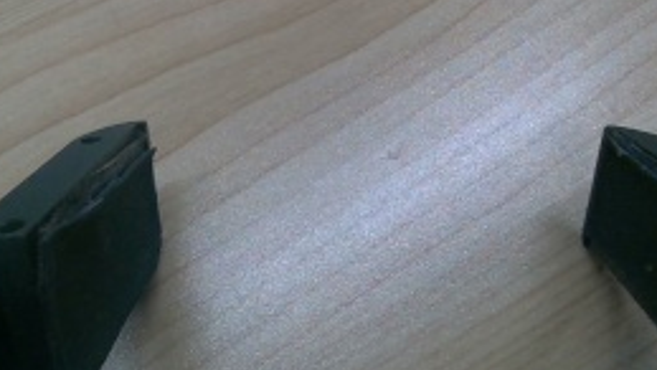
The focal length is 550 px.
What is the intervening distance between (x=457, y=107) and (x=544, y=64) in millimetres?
23

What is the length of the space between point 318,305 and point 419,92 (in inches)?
1.94

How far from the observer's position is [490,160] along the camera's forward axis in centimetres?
11.0

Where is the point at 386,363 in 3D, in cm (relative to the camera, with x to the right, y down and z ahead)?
(1.0, 3.1, 9.5)

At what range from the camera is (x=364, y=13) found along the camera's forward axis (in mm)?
124

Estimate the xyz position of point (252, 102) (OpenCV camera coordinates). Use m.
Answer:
(-0.016, -0.017, 0.115)

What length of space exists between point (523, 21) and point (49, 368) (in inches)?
4.45

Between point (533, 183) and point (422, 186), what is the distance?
22mm

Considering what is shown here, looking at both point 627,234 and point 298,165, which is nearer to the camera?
point 627,234

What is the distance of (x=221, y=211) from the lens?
0.347ft

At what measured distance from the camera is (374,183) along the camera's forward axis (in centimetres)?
10.8

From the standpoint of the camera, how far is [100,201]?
2.92 inches

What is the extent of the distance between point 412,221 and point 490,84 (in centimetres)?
3.6

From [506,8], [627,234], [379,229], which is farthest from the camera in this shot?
[506,8]

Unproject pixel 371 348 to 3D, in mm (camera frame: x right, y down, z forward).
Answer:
(8, 28, 96)

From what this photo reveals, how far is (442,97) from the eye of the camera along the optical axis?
4.55 inches

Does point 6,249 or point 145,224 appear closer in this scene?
point 6,249

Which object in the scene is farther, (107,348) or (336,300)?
(336,300)

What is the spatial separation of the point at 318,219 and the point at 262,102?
0.03 meters

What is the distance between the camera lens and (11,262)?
0.06 m

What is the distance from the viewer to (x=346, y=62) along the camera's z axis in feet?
0.39

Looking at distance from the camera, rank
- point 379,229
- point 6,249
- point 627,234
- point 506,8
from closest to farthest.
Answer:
point 6,249 → point 627,234 → point 379,229 → point 506,8

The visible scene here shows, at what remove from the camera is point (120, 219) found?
0.08 meters
